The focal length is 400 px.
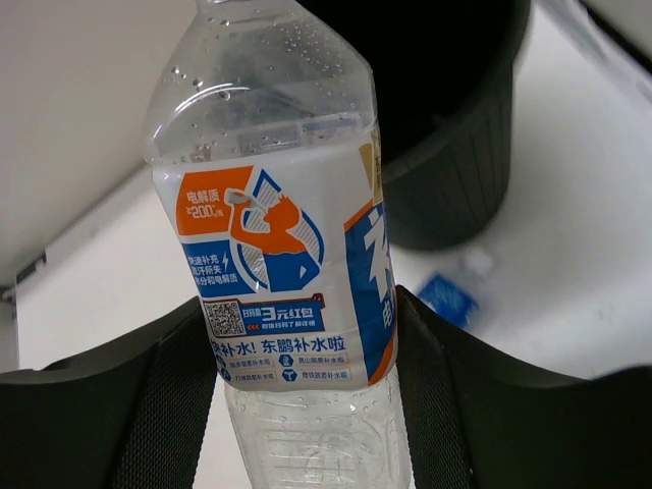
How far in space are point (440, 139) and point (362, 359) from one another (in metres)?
0.159

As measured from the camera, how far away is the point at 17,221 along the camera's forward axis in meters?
0.773

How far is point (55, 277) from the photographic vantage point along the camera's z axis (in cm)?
83.1

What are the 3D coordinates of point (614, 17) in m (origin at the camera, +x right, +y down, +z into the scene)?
(0.335, -0.271, 0.459)

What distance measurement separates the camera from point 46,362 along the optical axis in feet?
2.553

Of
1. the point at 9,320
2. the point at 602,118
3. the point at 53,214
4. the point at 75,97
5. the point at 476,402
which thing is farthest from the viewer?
the point at 9,320

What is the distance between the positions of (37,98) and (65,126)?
0.062 meters

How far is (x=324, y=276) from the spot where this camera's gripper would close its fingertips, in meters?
0.054

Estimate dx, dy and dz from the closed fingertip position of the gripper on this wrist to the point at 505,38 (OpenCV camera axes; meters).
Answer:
(0.108, -0.137, 0.075)

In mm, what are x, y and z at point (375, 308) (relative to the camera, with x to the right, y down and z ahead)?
(13, 15, 104)

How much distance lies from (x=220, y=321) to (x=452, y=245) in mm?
397

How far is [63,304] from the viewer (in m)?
0.797

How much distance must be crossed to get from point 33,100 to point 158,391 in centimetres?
68.3

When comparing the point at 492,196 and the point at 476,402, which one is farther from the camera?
the point at 492,196

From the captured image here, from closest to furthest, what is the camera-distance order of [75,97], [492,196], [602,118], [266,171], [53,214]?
[266,171] → [492,196] → [602,118] → [75,97] → [53,214]

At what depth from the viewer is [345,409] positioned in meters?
0.124

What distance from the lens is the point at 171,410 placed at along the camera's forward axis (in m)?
0.098

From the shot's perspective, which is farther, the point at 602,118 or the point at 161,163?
the point at 602,118

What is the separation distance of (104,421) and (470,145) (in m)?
0.253

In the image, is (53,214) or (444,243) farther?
(53,214)

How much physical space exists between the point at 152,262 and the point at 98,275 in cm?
14.9

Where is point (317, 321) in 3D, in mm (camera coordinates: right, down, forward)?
(-2, 18, 102)

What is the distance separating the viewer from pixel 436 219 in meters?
0.356

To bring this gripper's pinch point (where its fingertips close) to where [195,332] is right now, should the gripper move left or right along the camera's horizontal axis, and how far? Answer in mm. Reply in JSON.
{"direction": "left", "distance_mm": 31}

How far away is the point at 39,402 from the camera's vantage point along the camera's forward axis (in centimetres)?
5.4

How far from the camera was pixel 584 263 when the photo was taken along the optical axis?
1.329ft

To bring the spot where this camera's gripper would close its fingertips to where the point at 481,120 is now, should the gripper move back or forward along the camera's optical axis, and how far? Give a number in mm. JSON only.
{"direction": "forward", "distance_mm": 86}
